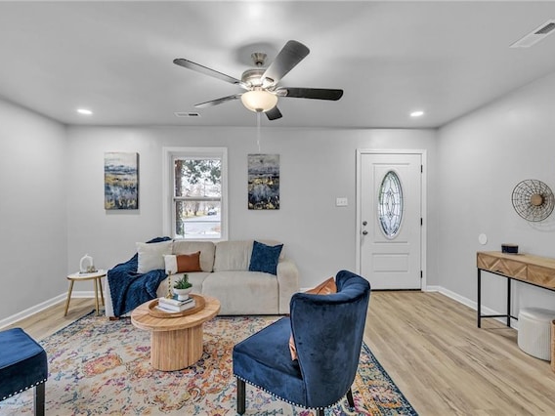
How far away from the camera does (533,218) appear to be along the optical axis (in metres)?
2.85

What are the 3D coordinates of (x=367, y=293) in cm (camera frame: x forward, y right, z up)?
(158, 51, -48)

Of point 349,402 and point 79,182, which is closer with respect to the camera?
point 349,402

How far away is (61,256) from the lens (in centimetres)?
401

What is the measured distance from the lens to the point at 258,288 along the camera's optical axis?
3.40m

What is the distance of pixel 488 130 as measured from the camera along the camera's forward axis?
341 cm

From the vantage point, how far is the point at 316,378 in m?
1.45

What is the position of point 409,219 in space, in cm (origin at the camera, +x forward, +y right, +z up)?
(440, 206, -18)

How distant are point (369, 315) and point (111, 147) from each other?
431cm

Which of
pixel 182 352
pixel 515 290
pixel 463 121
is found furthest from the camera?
pixel 463 121

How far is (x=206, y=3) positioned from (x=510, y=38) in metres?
2.14

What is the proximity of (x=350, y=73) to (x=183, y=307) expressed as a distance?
8.30 ft

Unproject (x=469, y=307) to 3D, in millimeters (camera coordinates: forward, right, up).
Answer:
(3694, 2500, -1294)

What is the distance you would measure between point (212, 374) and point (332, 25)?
2.71 metres

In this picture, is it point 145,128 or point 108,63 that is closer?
point 108,63

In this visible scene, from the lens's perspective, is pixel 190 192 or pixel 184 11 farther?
pixel 190 192

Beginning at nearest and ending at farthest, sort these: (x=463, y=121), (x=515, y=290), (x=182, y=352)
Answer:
(x=182, y=352) → (x=515, y=290) → (x=463, y=121)

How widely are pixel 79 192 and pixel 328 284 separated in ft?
13.5

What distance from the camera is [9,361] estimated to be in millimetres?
1586

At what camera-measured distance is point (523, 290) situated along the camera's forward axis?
2931 millimetres

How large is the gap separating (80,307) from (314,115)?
4021mm

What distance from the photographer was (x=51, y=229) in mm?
3829

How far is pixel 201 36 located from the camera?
200 centimetres
